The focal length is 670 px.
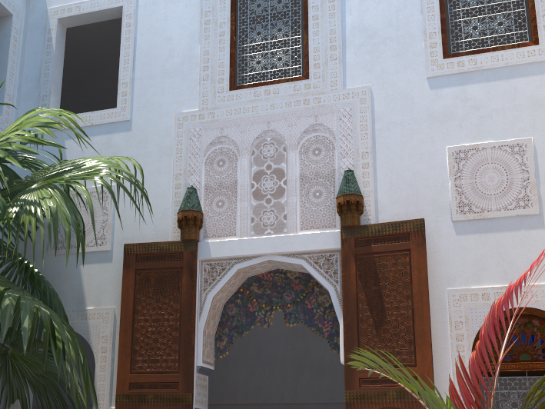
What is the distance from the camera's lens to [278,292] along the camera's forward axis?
5069 mm

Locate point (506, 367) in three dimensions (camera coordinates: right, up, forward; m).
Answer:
(1.48, -1.03, 4.23)

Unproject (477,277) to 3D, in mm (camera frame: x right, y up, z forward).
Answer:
(1355, -488, 4469)

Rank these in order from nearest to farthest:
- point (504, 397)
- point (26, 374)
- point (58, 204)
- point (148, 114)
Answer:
1. point (58, 204)
2. point (26, 374)
3. point (148, 114)
4. point (504, 397)

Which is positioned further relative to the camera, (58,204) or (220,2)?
(220,2)

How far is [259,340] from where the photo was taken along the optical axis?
24.8 ft

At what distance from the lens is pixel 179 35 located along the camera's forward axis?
577 centimetres

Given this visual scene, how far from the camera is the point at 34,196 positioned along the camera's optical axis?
12.8ft

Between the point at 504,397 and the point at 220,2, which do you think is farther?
the point at 504,397

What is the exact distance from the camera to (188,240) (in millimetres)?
5020

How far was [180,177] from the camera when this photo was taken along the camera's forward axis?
531cm

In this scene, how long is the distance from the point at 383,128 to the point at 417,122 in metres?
0.25

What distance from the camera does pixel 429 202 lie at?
4.73m

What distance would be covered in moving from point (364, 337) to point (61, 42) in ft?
12.7

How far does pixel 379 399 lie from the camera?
4262 millimetres

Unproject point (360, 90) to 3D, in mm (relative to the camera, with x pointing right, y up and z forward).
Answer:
(649, 839, 5154)

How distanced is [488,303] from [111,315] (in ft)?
8.97

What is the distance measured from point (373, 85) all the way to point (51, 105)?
278cm

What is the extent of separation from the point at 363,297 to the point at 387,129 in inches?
50.2

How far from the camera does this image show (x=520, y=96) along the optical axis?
4.82 metres

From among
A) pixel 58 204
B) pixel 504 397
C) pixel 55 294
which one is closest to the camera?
pixel 58 204

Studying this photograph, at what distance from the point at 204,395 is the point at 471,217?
228cm

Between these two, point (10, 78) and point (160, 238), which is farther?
point (10, 78)
